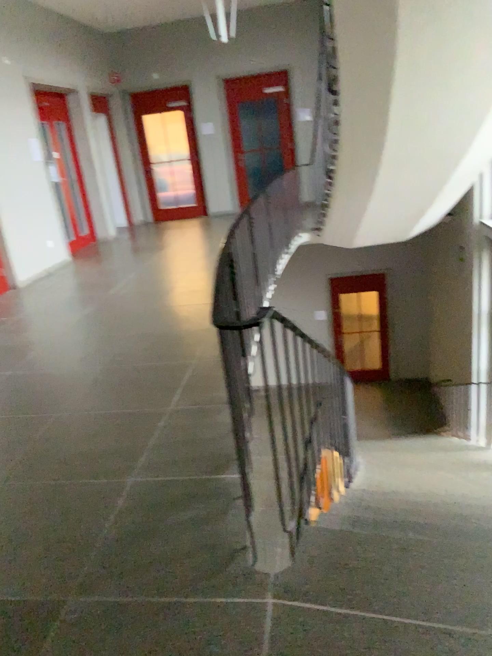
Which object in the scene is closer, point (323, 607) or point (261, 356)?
point (323, 607)

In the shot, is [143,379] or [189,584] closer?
[189,584]

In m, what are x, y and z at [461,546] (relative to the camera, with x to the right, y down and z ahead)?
(0.76, 0.79, 1.91)

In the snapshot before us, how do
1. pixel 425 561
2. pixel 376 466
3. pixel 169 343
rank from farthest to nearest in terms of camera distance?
pixel 376 466 > pixel 169 343 > pixel 425 561

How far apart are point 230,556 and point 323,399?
1.17m

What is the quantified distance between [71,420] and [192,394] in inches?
27.1

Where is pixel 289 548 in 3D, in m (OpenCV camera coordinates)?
(0.16, 0.80, 1.92)

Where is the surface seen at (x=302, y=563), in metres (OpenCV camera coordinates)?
(0.20, 0.83, 1.85)

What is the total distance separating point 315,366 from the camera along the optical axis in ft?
9.64

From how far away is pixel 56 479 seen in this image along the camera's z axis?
253 centimetres

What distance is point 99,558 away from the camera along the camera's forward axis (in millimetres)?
2002

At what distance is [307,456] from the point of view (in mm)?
2633

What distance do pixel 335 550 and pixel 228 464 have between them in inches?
28.5

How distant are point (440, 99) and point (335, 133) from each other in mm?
857

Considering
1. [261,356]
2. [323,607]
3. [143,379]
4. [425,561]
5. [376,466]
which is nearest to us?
[323,607]

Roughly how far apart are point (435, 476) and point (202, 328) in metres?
2.01

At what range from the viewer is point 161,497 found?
2.31 m

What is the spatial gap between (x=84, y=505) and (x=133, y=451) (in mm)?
414

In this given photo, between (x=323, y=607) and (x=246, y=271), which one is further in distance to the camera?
(x=246, y=271)

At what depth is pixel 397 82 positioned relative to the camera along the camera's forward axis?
153 inches

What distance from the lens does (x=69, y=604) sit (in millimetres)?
1810

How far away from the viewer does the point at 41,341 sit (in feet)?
14.6

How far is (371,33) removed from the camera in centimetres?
343
